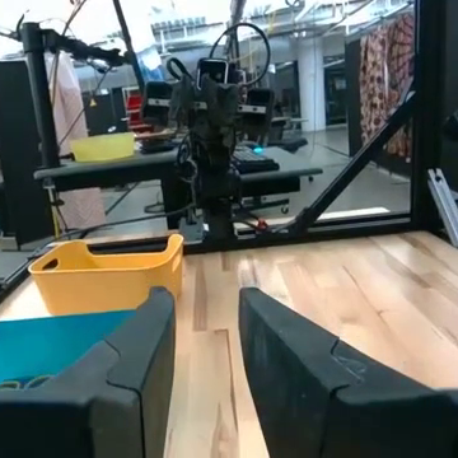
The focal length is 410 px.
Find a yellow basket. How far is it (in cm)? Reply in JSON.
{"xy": [111, 146], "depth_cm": 121.2}
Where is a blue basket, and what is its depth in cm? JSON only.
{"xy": [23, 349], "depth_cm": 44.3}
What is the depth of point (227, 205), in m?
0.75
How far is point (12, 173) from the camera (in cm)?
344.8
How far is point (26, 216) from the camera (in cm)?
361.4
